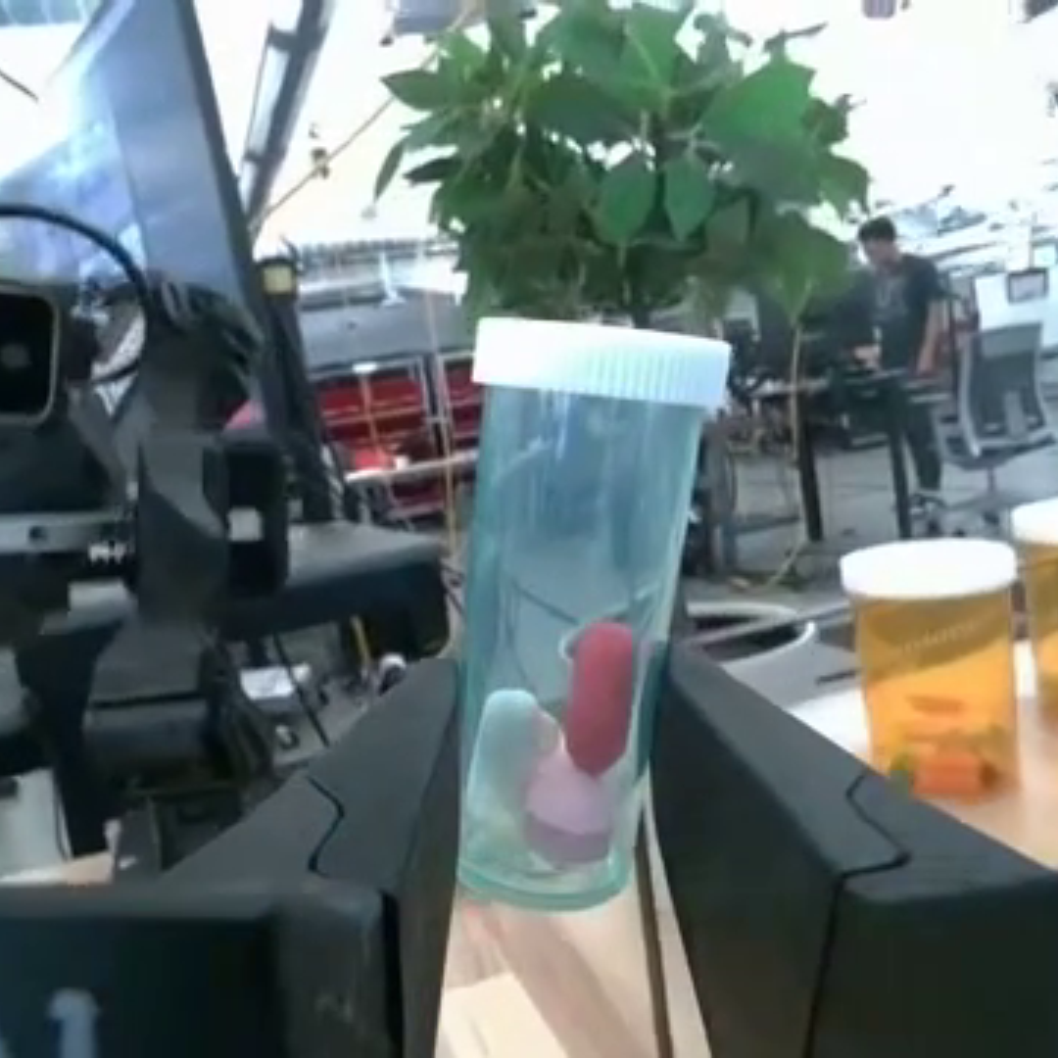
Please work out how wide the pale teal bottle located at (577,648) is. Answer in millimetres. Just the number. 21
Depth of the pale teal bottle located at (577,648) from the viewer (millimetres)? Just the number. 99
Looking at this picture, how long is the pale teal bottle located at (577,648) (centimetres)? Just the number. 6.2
